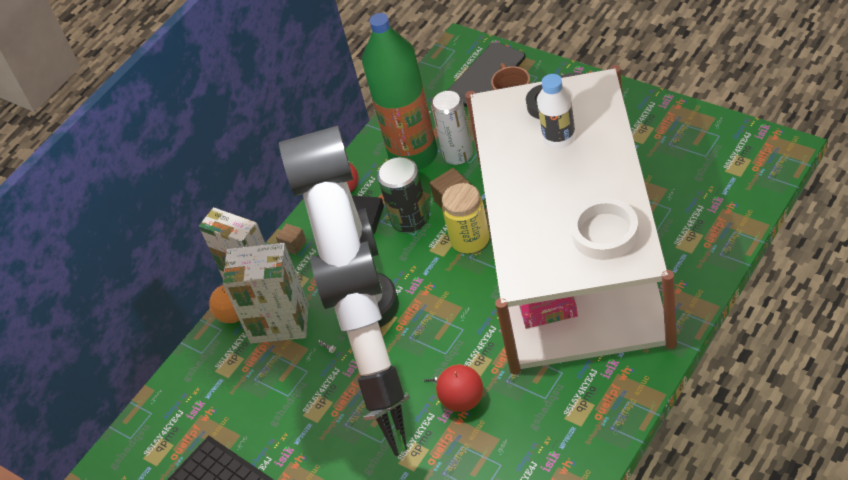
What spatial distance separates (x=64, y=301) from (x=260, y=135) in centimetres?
54.5

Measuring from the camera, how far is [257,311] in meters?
2.092

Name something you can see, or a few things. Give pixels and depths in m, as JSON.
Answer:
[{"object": "block", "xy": [292, 238], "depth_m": 2.242}, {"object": "jar", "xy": [465, 218], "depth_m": 2.130}]

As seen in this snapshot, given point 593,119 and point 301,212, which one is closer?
point 593,119

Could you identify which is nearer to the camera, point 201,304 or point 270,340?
point 270,340

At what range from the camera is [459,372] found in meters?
1.978

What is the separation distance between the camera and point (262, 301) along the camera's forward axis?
207.2 cm

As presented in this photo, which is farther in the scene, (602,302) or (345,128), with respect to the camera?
(345,128)

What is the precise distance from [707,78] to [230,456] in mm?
1921

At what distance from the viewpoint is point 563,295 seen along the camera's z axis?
1.910 metres

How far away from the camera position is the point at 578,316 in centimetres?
206.8

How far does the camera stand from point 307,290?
220.9 cm

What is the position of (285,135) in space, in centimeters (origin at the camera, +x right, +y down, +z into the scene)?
(-28.5, -21.5, 276.8)

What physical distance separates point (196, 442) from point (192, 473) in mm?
67

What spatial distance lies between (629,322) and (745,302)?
1040mm

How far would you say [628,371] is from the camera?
2006 mm

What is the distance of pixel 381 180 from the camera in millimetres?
2170

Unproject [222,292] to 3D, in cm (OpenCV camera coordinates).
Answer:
(-32.3, 8.4, 215.9)
